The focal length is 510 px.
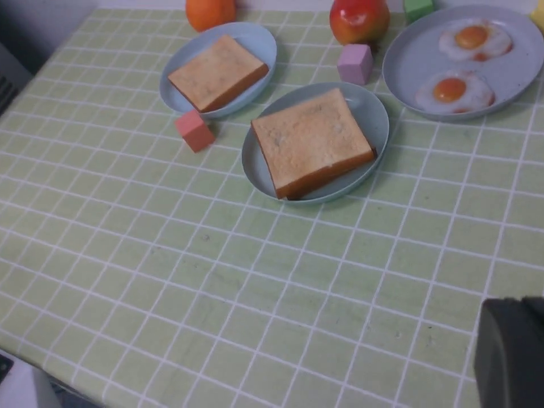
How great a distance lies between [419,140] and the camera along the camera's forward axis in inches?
22.76

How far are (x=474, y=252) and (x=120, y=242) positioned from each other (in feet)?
1.393

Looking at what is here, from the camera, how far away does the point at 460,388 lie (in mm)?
419

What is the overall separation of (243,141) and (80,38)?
522mm

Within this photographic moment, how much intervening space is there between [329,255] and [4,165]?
58.6cm

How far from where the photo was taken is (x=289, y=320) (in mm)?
514

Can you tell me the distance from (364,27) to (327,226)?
26.7cm

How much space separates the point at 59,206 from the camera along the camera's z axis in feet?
2.440

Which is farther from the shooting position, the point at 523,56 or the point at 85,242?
the point at 85,242

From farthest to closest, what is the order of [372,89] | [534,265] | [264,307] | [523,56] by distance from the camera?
[372,89] → [523,56] → [264,307] → [534,265]

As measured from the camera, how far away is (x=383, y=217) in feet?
1.768

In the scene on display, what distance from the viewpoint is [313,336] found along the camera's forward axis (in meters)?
0.494

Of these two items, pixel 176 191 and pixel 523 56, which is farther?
pixel 176 191

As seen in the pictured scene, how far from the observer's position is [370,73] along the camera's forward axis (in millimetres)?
664

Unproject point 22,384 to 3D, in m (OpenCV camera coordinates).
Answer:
(-0.277, 0.202, 0.596)

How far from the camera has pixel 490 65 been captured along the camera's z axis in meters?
0.594

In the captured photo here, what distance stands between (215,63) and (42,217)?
0.326m

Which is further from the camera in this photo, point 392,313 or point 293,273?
point 293,273

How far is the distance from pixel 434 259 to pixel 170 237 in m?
0.317

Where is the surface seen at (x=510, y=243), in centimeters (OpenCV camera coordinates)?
(22.5, 3.8, 47.1)

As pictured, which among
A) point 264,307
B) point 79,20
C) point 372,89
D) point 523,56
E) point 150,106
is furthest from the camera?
point 79,20

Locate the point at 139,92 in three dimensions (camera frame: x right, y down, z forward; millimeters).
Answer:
(-208, -175, 832)

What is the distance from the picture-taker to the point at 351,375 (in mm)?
460
